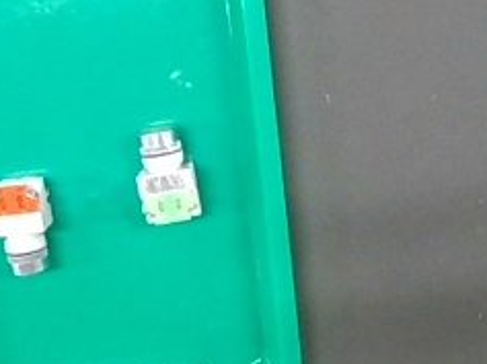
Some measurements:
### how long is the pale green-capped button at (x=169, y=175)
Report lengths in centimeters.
6.4 cm.

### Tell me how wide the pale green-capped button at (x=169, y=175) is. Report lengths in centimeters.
3.8 cm.

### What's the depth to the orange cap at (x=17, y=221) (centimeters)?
53.1 cm.

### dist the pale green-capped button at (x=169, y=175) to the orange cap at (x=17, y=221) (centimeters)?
10.7 cm.

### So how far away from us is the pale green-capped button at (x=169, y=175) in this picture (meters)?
0.524 m.

